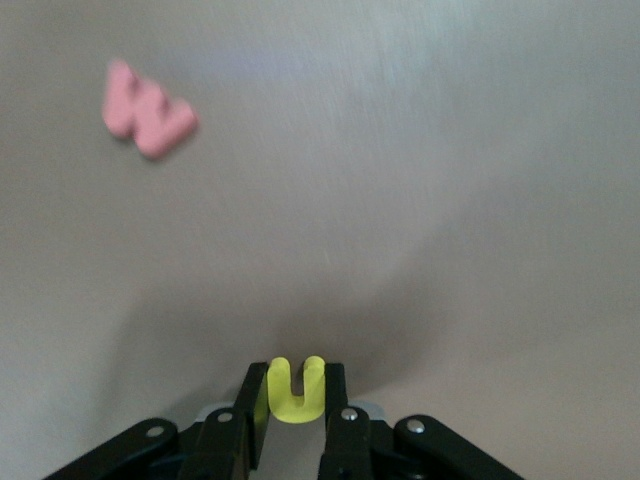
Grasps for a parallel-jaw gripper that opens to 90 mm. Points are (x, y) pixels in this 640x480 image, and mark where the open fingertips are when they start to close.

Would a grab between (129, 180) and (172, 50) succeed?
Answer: Yes

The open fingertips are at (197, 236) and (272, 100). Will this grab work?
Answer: No

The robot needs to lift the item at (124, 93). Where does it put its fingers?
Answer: [[122, 166], [178, 65]]

